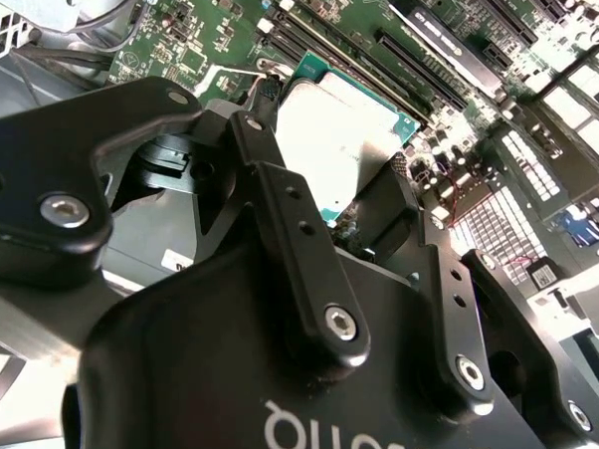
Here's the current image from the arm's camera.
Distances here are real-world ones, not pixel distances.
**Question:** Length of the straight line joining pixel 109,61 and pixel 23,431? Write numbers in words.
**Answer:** Thirteen inches

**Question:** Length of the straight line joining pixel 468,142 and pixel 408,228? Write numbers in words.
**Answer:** Nine inches

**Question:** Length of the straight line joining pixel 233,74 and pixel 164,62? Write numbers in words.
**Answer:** Two inches

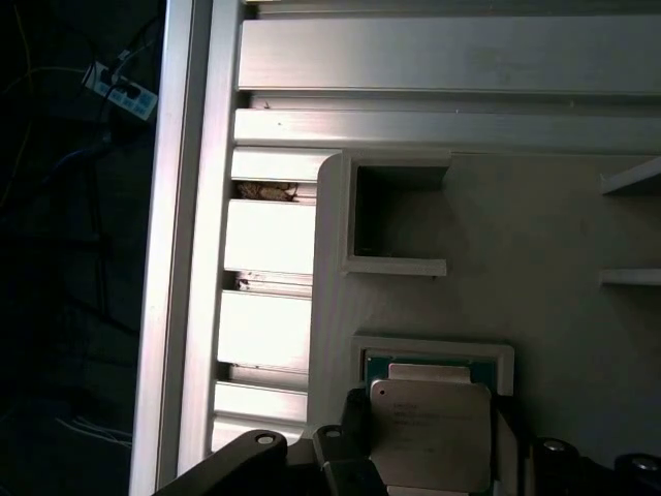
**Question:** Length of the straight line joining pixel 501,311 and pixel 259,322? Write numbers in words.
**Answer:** Four inches

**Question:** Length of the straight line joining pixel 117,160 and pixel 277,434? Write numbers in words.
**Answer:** Fifty inches

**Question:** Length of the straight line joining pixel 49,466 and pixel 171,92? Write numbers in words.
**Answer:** Fifty-seven inches

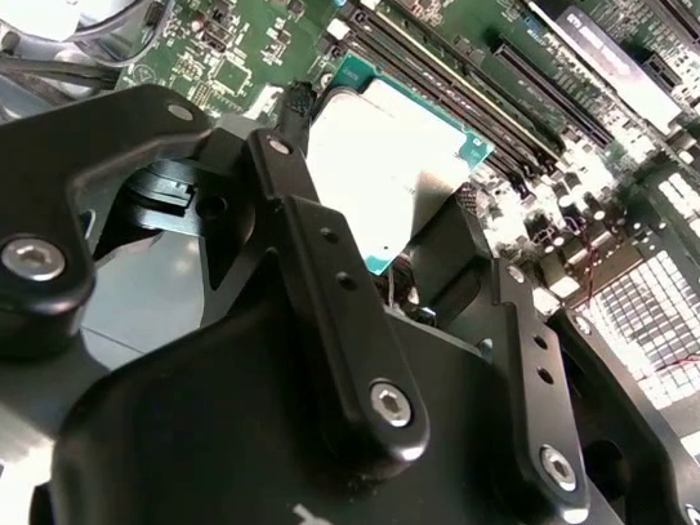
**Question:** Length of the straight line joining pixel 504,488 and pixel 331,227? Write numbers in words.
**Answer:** Two inches

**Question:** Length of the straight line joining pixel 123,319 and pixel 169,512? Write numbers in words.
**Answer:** Nine inches

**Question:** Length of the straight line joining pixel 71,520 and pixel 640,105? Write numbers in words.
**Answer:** Nine inches

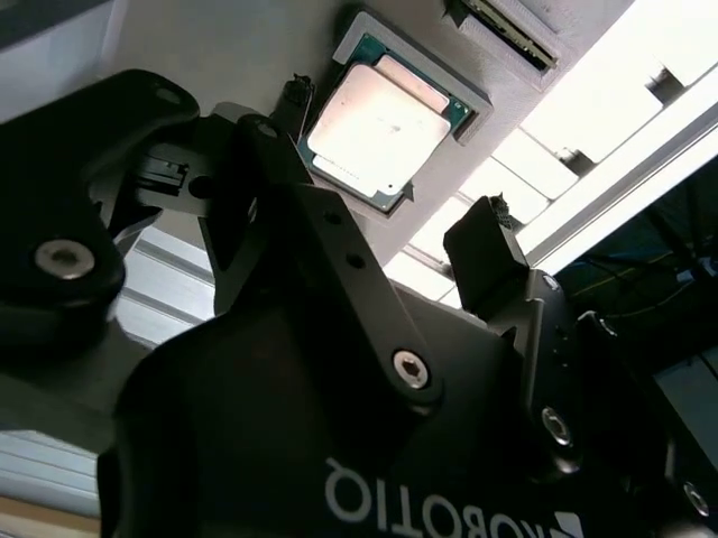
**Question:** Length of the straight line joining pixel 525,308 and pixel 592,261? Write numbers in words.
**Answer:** Fifty-four inches

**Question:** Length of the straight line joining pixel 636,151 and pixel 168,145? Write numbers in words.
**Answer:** Seven inches

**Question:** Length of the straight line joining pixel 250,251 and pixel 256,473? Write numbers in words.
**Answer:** Two inches

